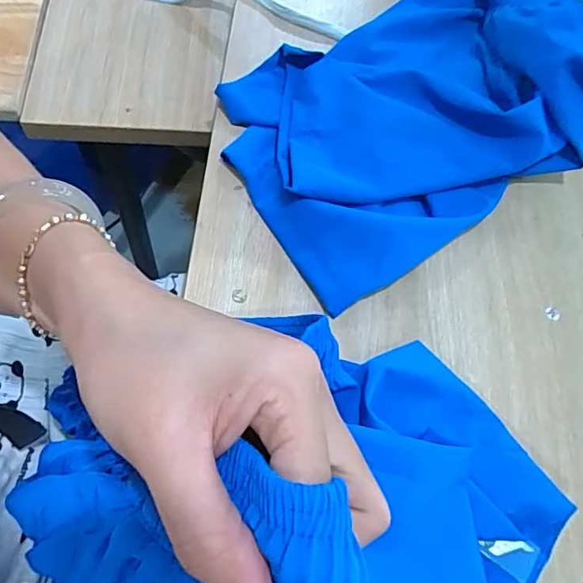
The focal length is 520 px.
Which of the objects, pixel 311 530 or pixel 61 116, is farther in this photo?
pixel 61 116

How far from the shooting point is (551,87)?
0.439 meters

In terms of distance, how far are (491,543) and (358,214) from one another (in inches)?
9.63

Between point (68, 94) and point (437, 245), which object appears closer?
point (437, 245)

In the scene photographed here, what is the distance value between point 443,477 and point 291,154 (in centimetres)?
27.4

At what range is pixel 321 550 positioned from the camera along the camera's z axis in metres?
0.144

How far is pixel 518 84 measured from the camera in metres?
0.459

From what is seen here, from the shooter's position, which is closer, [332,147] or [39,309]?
[39,309]

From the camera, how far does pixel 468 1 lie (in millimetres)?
517

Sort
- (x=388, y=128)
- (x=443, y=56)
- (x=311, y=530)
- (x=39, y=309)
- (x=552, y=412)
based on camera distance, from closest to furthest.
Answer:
1. (x=311, y=530)
2. (x=39, y=309)
3. (x=552, y=412)
4. (x=388, y=128)
5. (x=443, y=56)

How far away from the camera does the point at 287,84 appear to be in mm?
475

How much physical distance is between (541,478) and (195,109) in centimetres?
44.4

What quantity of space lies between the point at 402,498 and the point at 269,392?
0.632ft

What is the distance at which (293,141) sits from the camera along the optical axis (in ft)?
1.468

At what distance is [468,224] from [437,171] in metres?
0.053

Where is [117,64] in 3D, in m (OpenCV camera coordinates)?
(-0.189, -0.246, 0.537)

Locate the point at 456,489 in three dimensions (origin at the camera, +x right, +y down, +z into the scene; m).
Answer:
(0.102, 0.122, 0.339)

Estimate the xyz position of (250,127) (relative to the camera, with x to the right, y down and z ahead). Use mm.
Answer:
(-37, -151, 463)

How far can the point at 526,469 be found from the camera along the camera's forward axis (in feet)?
1.212

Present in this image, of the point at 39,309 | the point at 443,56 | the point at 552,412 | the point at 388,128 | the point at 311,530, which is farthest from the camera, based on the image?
the point at 443,56

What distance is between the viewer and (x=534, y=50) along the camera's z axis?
437 millimetres

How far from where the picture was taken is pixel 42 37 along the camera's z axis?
53.2 cm

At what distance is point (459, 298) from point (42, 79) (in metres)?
0.460
